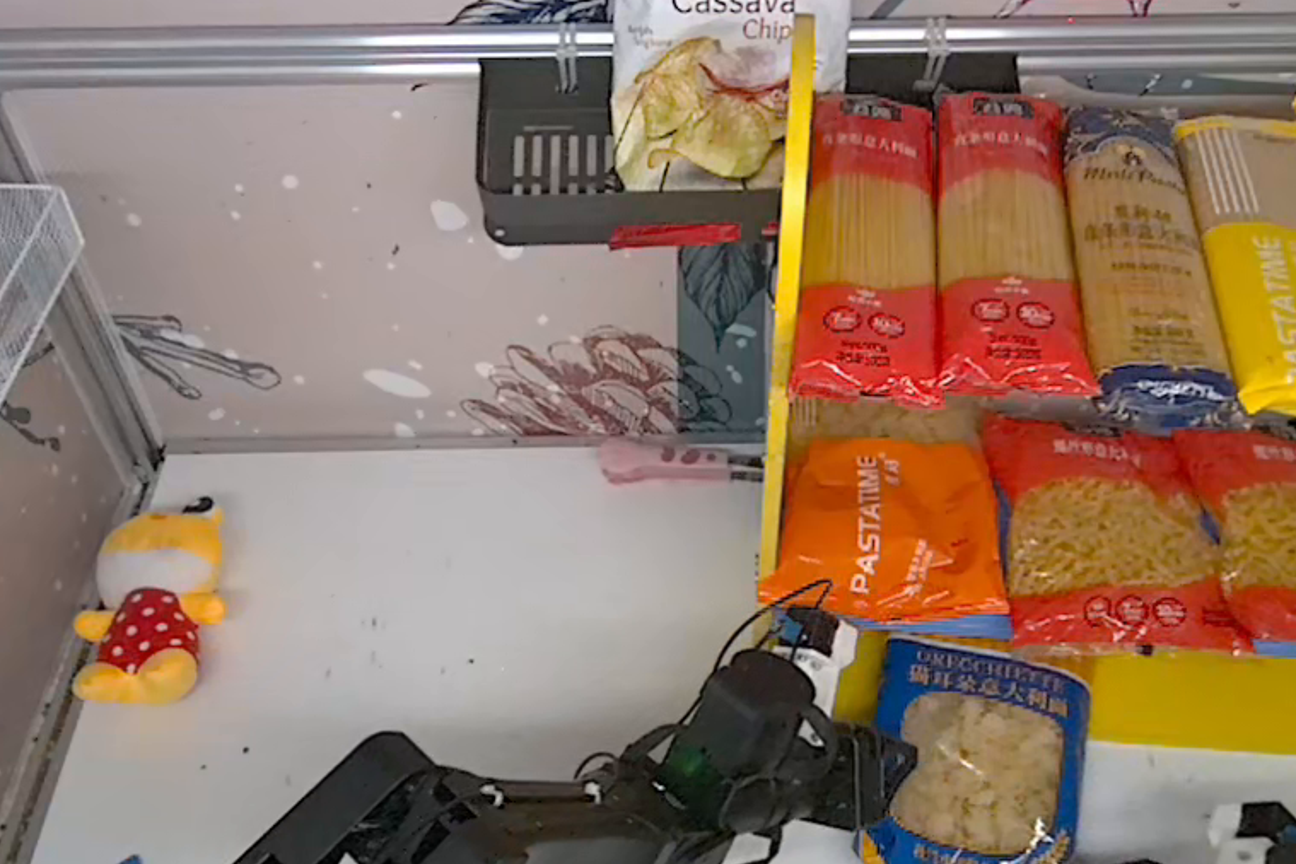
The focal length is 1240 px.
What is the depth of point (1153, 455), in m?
0.97
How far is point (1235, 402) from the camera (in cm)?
66.2
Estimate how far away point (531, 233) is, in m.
0.94
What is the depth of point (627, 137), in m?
0.91
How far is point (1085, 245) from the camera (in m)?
0.75
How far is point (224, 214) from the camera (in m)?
1.08
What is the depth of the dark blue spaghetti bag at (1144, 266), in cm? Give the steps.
Actual span: about 8.6 cm
Edge pixels: (1076, 278), (1211, 253)
Apparent span = sqrt((1211 - 1076)^2 + (278 - 253)^2) = 137 px
Distance from the camera = focal length * actual span / apparent span = 1240 * 8.6 / 137 = 77.8 cm
